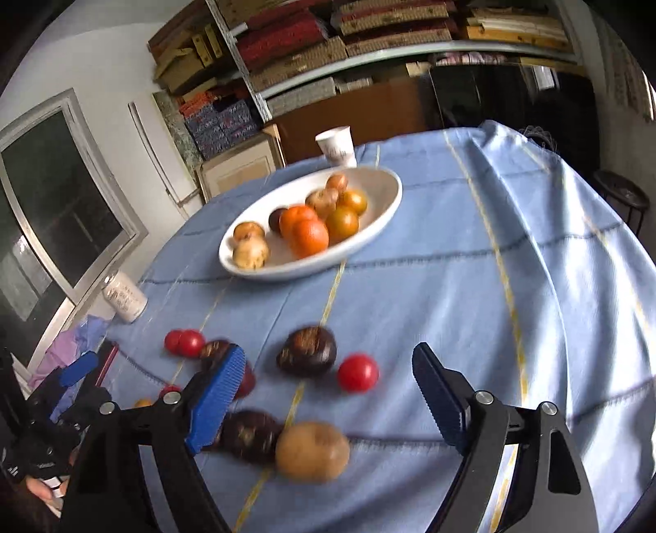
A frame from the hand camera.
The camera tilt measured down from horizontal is 37°.
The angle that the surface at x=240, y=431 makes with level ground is 3°.
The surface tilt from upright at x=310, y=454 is 73°.
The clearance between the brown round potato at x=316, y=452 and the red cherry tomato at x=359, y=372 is 1.1 inches.
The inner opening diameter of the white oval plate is 9.6 inches.
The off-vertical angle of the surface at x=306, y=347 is 82°.
